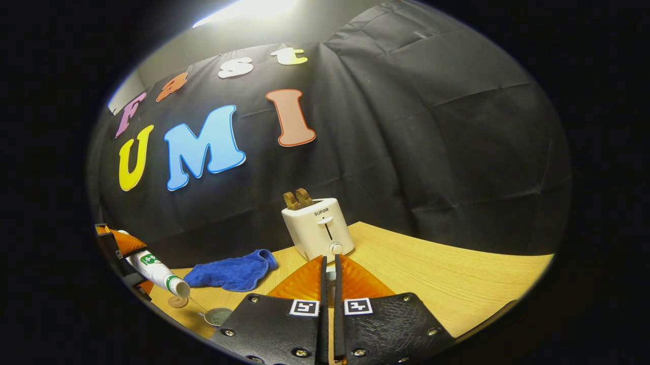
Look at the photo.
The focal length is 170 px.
straight-line distance the blue cloth seen at column 231, row 274 to the white toaster seen at column 318, row 230:
30.7 cm.
distance from camera to the spot at pixel column 373, row 88:
49.6 cm.
depth to the blue cloth seen at column 231, row 274:
34.6 cm.
deeper of the spot at pixel column 427, row 267 and the white toaster seen at column 318, row 230:
The white toaster seen at column 318, row 230.
